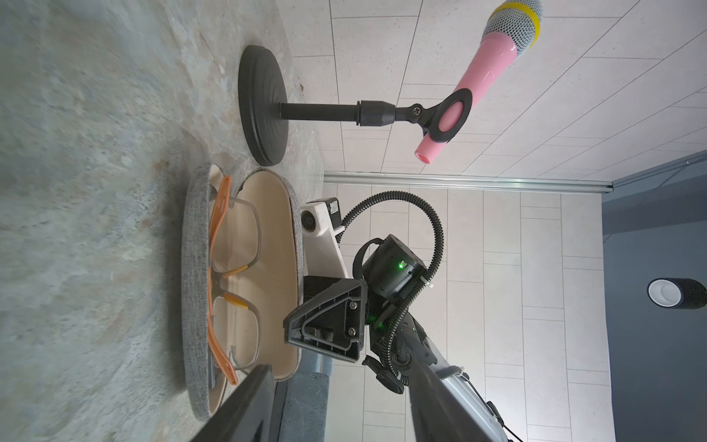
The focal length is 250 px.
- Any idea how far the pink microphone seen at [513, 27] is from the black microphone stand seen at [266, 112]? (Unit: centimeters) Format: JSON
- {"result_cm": 25.1}
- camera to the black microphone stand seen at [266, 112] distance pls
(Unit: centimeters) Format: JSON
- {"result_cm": 25.1}
